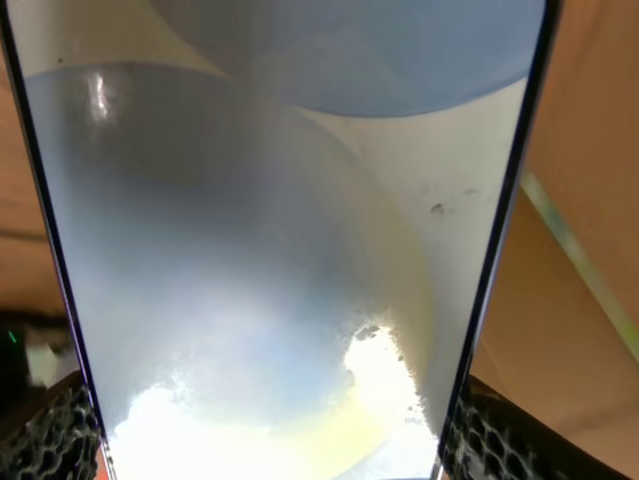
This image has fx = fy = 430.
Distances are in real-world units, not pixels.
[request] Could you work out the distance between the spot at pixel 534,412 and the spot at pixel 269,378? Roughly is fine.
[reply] 90 centimetres.
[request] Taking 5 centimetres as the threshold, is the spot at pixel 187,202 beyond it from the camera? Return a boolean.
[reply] True
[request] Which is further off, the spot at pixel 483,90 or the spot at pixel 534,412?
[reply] The spot at pixel 534,412.
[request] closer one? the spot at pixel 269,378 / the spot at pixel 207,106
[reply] The spot at pixel 207,106.
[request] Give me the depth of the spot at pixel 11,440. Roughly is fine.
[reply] 6 centimetres.
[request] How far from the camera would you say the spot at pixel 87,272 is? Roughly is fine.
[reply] 7 centimetres.
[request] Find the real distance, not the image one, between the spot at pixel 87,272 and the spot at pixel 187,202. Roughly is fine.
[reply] 2 centimetres.
